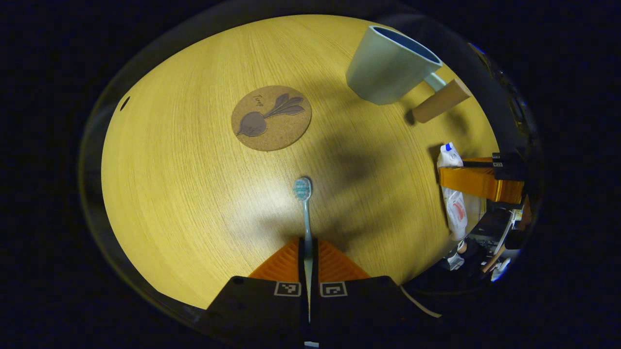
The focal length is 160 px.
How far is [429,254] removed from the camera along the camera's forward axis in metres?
0.146

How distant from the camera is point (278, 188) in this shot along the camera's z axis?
0.448 feet

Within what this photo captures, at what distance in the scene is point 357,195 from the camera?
14.4 centimetres

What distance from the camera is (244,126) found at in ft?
0.448

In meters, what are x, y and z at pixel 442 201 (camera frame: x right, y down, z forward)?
(0.185, 0.041, 0.156)

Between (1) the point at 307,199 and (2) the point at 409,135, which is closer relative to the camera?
(1) the point at 307,199

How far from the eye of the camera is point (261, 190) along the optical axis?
5.31 inches

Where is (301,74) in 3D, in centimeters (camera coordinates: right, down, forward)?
(-1.1, -13.7, 15.0)

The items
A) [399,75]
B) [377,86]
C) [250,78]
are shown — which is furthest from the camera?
[250,78]

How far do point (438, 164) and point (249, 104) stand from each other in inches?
9.21

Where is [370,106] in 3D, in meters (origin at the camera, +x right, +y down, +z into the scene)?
(0.069, -0.089, 0.155)

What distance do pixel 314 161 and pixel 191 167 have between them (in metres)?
0.130

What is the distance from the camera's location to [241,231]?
129 millimetres

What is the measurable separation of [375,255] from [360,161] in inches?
4.65

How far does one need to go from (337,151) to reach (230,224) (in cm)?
13.0

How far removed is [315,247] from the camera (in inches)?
4.75

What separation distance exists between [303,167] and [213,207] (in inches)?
3.94

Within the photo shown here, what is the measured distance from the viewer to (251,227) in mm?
130

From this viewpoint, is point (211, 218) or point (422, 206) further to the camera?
point (422, 206)

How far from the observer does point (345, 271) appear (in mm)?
81

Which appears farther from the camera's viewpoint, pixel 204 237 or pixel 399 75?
pixel 204 237

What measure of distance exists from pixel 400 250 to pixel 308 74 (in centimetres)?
26.3

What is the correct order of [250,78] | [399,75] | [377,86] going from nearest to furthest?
[399,75] → [377,86] → [250,78]
